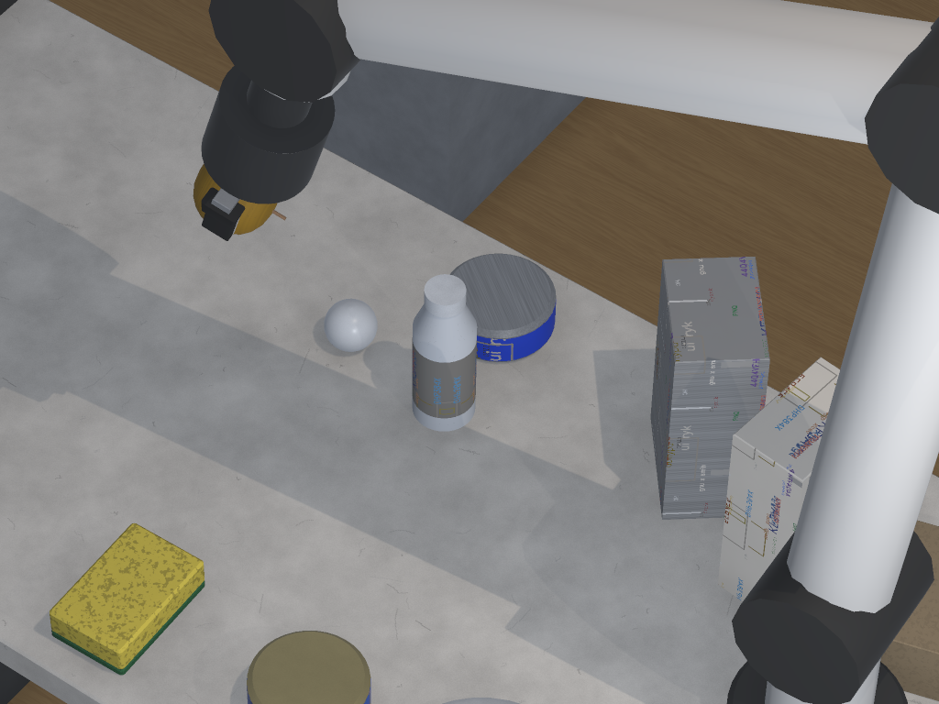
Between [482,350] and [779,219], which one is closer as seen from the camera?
[482,350]

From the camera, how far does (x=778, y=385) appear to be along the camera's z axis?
393.9cm

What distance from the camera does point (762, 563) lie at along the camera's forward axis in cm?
264.7

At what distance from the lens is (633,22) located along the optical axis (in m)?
2.201

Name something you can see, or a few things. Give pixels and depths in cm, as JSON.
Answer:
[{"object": "can", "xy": [508, 305], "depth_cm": 283.0}, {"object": "bottle", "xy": [444, 357], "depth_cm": 273.2}]

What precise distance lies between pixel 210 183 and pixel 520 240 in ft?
5.046

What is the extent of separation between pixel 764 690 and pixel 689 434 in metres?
0.192

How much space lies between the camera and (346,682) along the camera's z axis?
2602mm

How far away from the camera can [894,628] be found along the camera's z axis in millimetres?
2481

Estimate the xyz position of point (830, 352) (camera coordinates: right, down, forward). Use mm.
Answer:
(376, 0, 3969)

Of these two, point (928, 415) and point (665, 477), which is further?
point (665, 477)

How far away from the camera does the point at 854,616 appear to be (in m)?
2.447

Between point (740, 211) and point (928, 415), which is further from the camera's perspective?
point (740, 211)

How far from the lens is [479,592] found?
269.8cm

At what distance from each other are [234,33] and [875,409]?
1.503ft

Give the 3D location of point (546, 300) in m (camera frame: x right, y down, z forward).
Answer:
(0.057, -0.039, 2.834)

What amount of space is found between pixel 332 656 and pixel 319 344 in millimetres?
318

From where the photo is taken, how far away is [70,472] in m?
2.765
